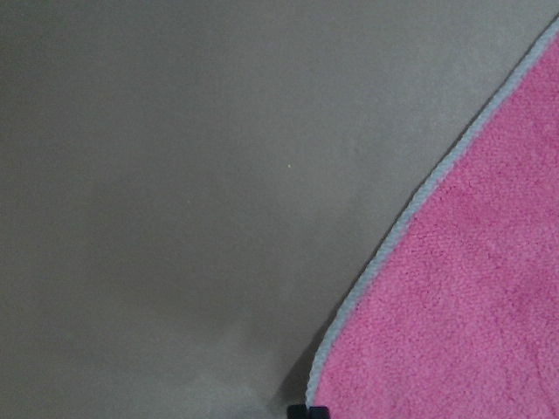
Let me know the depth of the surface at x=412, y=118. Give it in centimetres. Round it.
18 centimetres.

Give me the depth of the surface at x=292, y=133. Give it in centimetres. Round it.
17 centimetres.

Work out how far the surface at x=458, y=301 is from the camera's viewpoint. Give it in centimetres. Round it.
18 centimetres.

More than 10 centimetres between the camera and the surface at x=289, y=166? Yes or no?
Yes.

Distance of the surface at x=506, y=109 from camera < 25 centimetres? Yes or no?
Yes.

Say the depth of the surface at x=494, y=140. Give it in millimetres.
183 millimetres.

